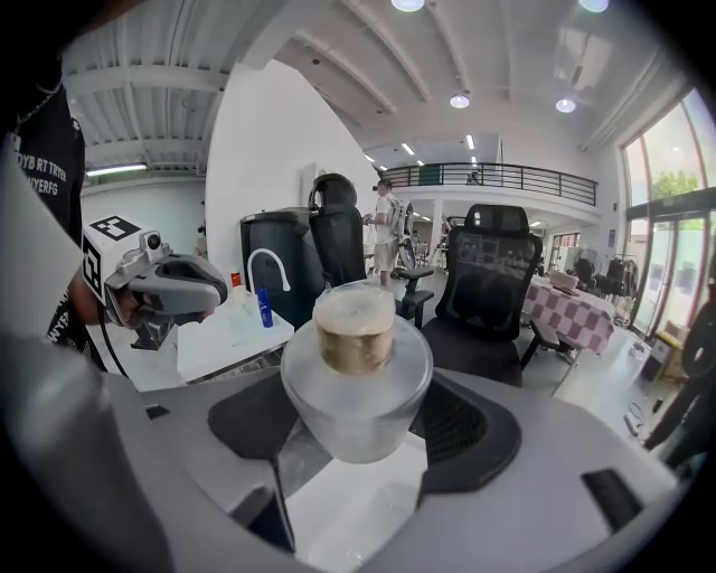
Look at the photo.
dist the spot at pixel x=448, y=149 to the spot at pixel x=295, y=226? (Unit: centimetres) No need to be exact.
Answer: Straight line: 640 cm.
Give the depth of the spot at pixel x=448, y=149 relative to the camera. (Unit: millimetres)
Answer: Close to 4412 mm.
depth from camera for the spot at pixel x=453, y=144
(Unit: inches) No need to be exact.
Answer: I'd say 167 in.
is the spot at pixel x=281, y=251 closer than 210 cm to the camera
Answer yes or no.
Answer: Yes.
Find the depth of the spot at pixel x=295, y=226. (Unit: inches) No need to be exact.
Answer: About 39 in.
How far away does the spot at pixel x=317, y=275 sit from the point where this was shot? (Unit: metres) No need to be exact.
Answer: 1.20 m.
